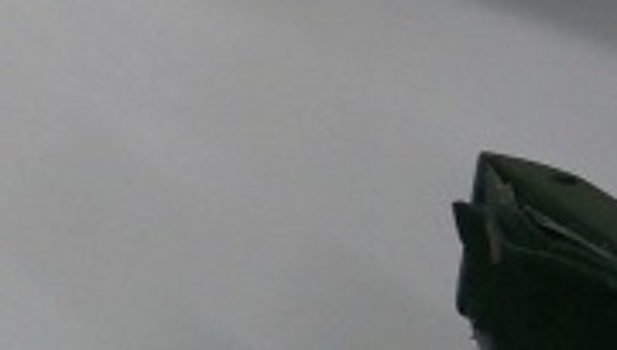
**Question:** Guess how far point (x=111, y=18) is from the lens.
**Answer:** Seen from the camera, point (x=111, y=18) lies at a depth of 220 millimeters.

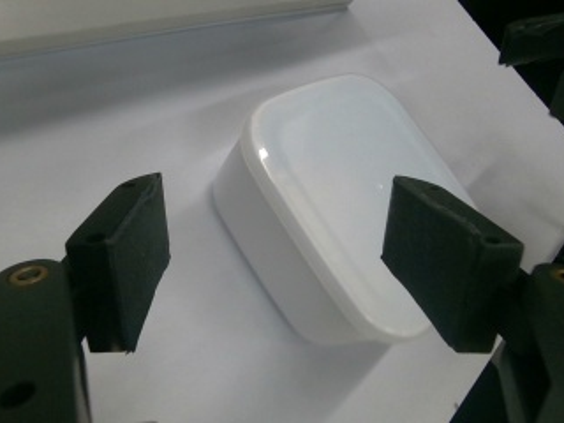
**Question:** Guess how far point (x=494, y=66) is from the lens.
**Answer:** Seen from the camera, point (x=494, y=66) lies at a depth of 480 millimeters.

